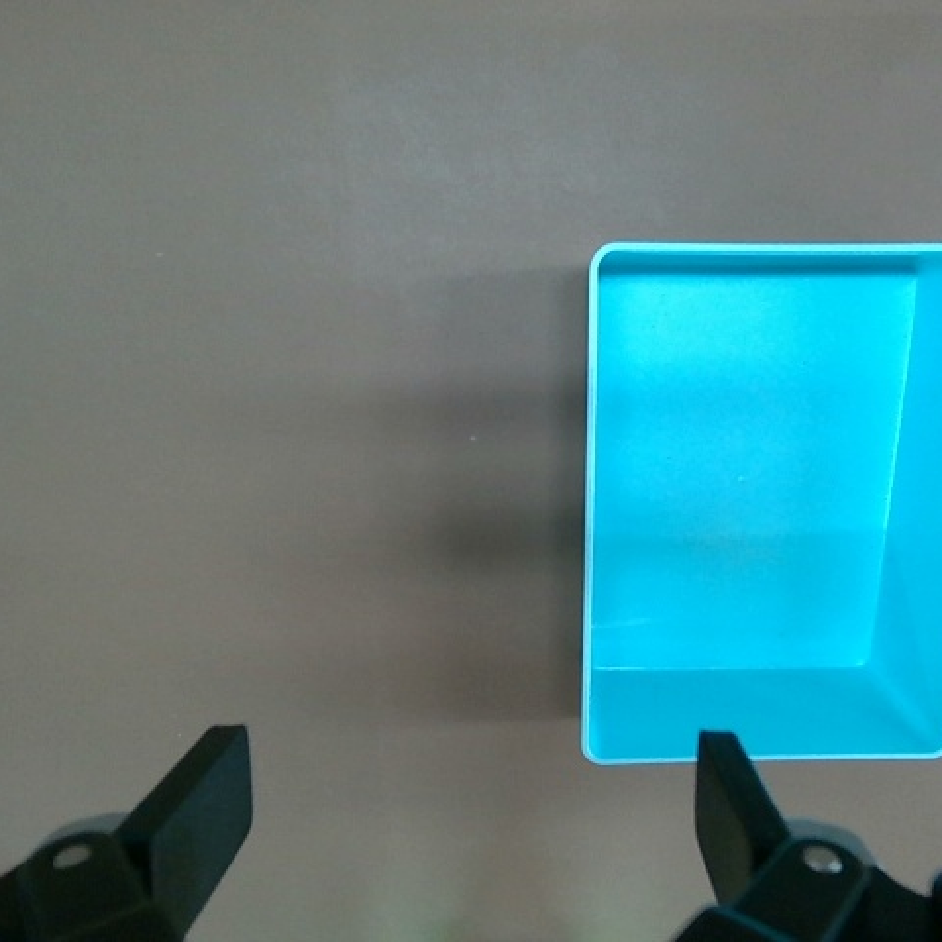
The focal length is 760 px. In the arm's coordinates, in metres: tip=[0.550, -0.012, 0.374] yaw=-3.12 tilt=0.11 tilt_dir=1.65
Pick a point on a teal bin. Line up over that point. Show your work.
Teal bin: pixel (797, 403)
Spot straight below the gripper: (505, 436)
Gap right in the picture ≈ 0.204 m
Gap up in the picture ≈ 0.021 m
Picture right, in the arm's axes = (cos(yaw), sin(yaw)) = (cos(-3.12), sin(-3.12)) = (-1.000, -0.022)
Picture up, in the arm's axes = (-sin(yaw), cos(yaw)) = (0.022, -1.000)
Move = gap right * picture right + gap up * picture up = 0.204 * (-1.000, -0.022) + 0.021 * (0.022, -1.000) = (-0.204, -0.025) m
New position = tip + move = (0.550, -0.012) + (-0.204, -0.025) = (0.346, -0.037) m
Distance to move = sqrt((-0.204)^2 + (-0.025)^2) = 0.206 m
Lined up already (within 0.02 m)? 0.206 >= 0.02, so no
